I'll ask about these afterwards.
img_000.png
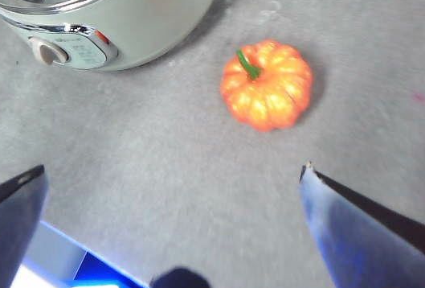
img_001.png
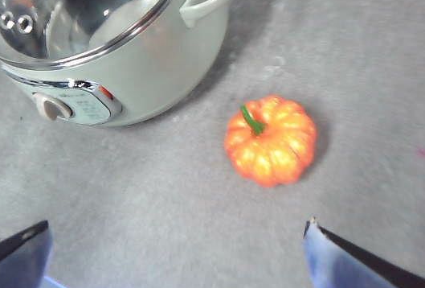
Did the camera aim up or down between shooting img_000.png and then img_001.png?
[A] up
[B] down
A

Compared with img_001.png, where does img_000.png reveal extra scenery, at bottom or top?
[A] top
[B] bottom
B

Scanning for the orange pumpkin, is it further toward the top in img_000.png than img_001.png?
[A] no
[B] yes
B

